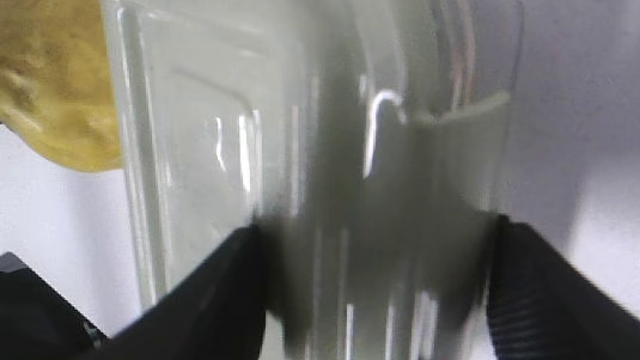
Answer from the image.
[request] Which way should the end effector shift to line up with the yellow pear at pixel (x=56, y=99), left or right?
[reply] left
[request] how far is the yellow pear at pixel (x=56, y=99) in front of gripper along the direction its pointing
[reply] about 8.3 centimetres
